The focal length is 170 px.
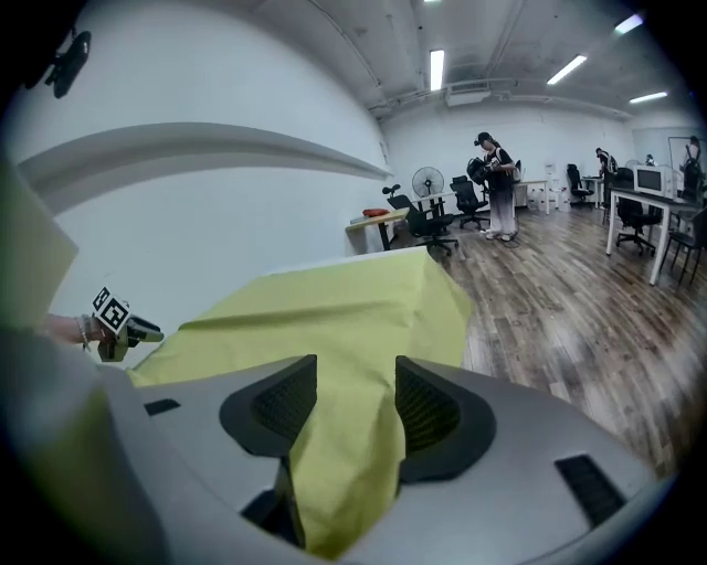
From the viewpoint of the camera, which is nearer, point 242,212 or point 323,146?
point 242,212

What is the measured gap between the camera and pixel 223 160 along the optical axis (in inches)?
24.21

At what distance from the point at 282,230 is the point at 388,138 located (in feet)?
14.83

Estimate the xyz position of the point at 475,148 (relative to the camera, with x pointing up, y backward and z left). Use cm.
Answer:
(311.9, -294.9, -286.8)

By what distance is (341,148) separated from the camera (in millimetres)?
1474

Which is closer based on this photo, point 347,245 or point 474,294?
point 474,294

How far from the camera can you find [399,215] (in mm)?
1464

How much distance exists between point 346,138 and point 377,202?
1328 mm

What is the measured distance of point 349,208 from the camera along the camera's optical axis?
72.38 inches

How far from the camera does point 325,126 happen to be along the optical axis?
122.5 cm

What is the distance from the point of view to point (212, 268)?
23.51 inches

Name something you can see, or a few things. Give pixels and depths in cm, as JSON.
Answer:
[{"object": "person", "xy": [496, 182], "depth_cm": 164.9}]

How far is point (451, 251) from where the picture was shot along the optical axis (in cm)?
205.7

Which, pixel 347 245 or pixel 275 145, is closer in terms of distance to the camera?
pixel 275 145

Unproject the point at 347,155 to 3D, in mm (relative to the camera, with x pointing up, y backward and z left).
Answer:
(1320, -1581, 116)

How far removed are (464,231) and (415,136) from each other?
2870mm

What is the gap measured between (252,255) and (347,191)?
144.1 centimetres

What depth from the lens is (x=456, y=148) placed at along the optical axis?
123.52 inches
